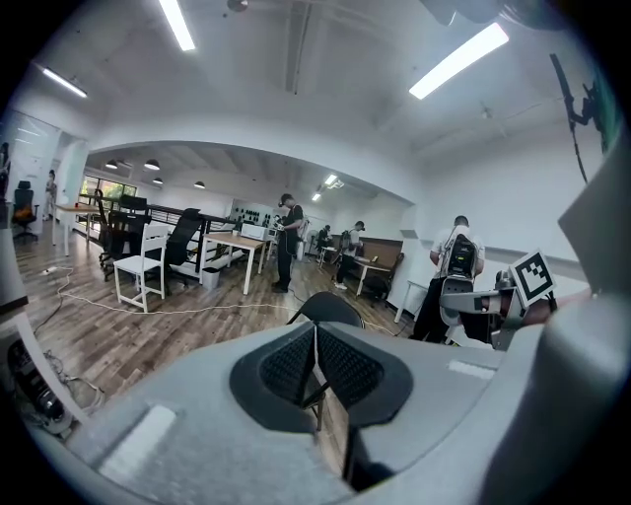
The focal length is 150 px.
> Find the distance between the point at (218, 284) and the camera. Give it in metres. Digits only.
2.11
> Find the distance between the point at (389, 316) and the camera. Give it in metres. Digits only.
2.42
> Find the distance between the point at (353, 275) and the camera. Give it in metres. Digits only.
5.00
